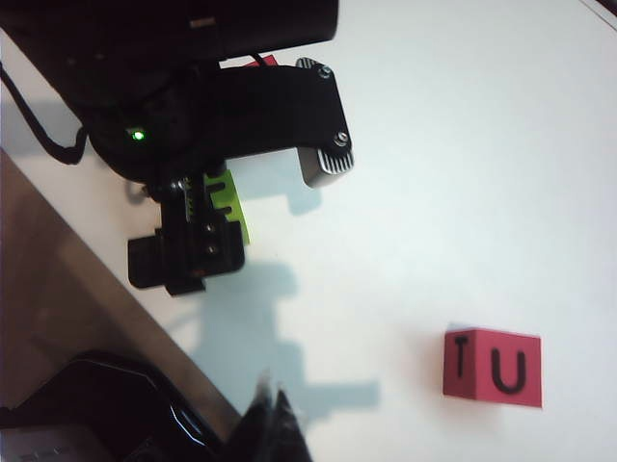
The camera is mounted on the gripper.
Query: Reading this photo right to left, which comes first, the pinkish-red block located at <489, 365> or the lime green block located at <226, 197>?
(1) the lime green block
(2) the pinkish-red block
Result: (2) the pinkish-red block
Query: Which side edge of the image is the lime green block located at <226, 197> not nearer to than the pinkish-red block located at <489, 365>, right or left?
(1) right
(2) left
Result: (1) right
